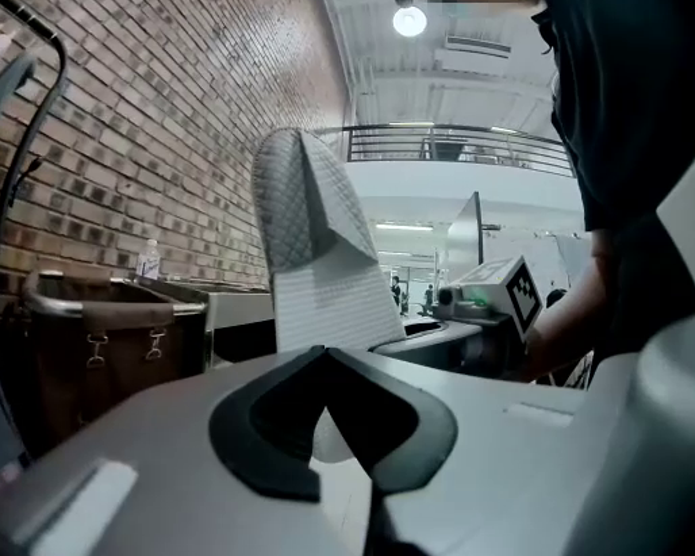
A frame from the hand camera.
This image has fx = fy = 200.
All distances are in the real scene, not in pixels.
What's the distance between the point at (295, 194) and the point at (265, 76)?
The actual distance between the point at (295, 194) and the point at (265, 76) is close to 1632mm.
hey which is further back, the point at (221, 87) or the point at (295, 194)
Of the two, the point at (221, 87) and the point at (295, 194), the farther is the point at (221, 87).
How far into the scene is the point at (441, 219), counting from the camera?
From the viewpoint of this photo, the point at (441, 219) is 3696mm away.
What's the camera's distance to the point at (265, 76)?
From the viewpoint of this photo, the point at (265, 76) is 946mm away.
